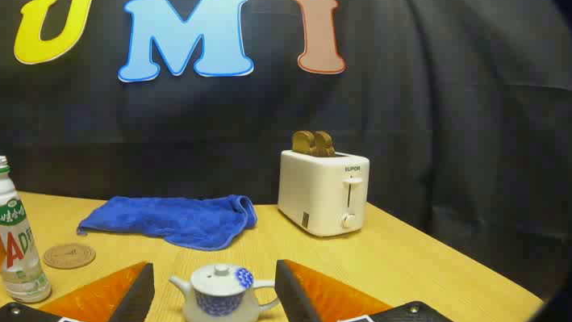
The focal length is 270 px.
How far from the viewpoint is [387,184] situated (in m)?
0.745

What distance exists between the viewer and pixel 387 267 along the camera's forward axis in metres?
0.363

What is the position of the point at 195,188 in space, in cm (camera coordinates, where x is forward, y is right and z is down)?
(65.3, -23.8, 8.5)

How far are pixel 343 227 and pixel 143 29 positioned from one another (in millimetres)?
727

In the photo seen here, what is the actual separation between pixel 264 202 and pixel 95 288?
2.116 feet

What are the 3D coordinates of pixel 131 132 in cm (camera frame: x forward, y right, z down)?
(56.9, -39.2, -8.4)

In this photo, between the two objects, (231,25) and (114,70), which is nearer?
(114,70)

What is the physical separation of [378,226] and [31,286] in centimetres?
62.5

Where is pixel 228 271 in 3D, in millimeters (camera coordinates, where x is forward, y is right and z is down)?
(225, -49, 122)

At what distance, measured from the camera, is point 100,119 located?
533 millimetres

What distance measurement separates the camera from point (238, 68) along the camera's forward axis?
0.636m

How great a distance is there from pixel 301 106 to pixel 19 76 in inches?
33.84

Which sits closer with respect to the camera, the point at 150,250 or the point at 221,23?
the point at 150,250

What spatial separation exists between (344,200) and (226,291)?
1.064 ft

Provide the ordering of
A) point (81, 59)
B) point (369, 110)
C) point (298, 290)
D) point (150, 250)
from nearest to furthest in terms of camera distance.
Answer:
point (298, 290) < point (150, 250) < point (81, 59) < point (369, 110)

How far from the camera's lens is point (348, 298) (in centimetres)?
10.3

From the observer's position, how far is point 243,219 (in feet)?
1.691

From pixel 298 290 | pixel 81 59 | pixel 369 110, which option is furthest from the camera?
pixel 369 110

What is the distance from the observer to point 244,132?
0.673m

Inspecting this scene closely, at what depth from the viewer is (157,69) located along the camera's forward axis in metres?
0.559

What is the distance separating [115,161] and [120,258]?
357mm

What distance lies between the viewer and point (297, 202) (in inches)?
21.77
